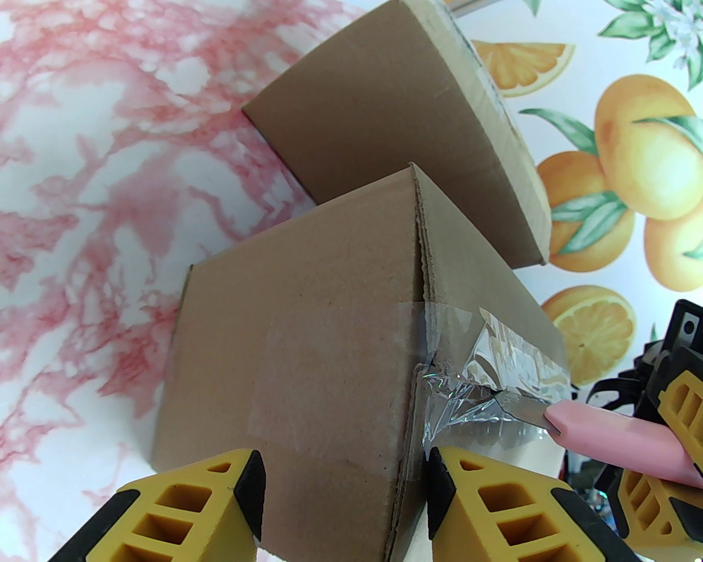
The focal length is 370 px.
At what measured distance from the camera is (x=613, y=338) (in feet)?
2.274

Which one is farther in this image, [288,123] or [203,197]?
[288,123]

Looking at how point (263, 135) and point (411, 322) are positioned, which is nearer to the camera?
point (411, 322)

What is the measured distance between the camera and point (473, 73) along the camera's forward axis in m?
0.213

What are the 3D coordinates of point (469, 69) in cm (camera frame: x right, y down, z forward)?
(8.7, -14.5, 20.9)

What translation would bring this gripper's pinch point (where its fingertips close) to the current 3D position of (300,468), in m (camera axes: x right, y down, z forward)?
(-0.008, 0.012, 0.012)

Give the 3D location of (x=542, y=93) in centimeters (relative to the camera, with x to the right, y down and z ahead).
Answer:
(41.7, -39.3, 60.0)

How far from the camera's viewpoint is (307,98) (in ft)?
0.808

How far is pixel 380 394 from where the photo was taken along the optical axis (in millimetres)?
95

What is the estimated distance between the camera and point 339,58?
21.4cm

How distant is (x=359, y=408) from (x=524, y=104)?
0.774 metres

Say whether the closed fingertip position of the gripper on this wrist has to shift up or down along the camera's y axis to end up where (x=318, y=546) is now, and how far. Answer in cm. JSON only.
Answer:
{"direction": "down", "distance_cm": 3.2}

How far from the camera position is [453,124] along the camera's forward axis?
21.6cm

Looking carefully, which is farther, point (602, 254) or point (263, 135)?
point (602, 254)

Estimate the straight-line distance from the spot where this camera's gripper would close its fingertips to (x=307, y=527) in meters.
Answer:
0.028

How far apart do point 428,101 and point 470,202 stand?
0.081 meters

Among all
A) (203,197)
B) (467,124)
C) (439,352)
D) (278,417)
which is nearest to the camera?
(439,352)

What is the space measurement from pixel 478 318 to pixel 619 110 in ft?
2.438

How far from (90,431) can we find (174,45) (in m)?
0.288

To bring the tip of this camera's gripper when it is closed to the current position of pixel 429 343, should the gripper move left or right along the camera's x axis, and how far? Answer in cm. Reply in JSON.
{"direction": "right", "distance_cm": 2.8}

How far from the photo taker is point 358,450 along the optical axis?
0.092 metres

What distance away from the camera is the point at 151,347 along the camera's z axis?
0.193 metres

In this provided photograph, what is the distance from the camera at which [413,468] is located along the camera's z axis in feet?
0.279

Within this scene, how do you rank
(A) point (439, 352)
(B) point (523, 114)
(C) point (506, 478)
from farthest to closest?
(B) point (523, 114)
(A) point (439, 352)
(C) point (506, 478)

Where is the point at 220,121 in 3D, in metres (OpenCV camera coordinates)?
(-0.095, -0.127, 0.258)

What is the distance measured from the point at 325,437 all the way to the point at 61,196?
0.193 metres

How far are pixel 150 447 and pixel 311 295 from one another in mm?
144
